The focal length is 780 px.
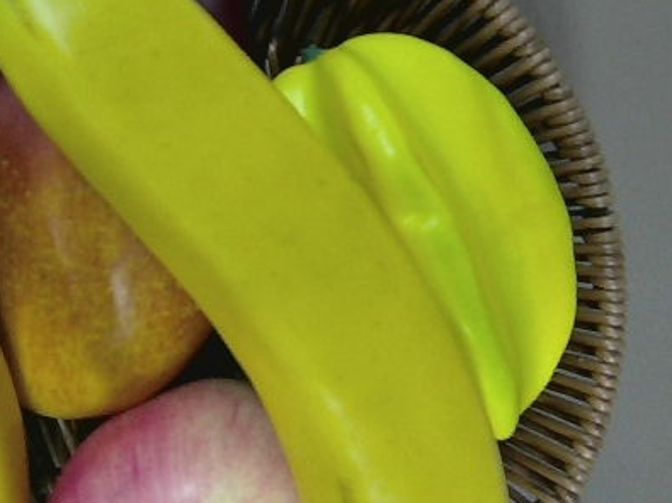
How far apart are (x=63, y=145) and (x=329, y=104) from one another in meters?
0.059

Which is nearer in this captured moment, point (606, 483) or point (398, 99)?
point (398, 99)

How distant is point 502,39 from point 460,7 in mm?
13

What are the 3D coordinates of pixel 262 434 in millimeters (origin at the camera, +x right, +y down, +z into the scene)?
(-17, 41, 179)

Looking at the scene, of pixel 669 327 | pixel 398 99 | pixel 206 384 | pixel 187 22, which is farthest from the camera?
pixel 669 327

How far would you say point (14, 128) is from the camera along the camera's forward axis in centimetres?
16.6

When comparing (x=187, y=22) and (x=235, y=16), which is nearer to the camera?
(x=187, y=22)

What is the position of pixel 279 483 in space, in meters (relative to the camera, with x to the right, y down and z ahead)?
(-0.012, 0.050, 0.174)

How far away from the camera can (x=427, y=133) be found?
0.174 metres

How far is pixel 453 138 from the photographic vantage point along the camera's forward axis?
0.178 metres

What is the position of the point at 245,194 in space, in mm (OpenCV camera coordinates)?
(-15, -10, 134)

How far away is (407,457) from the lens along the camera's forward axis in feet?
0.484

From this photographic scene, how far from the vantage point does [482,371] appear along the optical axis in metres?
0.170

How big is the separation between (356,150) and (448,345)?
4.4cm

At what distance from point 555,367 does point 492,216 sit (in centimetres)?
6.0

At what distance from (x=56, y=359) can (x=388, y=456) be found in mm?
81

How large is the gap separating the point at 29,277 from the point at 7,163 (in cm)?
2.6

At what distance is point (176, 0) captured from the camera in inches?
5.21

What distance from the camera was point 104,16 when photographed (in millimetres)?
125

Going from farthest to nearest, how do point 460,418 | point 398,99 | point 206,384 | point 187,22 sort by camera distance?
point 206,384, point 398,99, point 460,418, point 187,22

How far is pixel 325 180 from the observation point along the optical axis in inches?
5.56

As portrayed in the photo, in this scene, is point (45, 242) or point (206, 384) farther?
point (206, 384)

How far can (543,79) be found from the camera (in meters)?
0.196
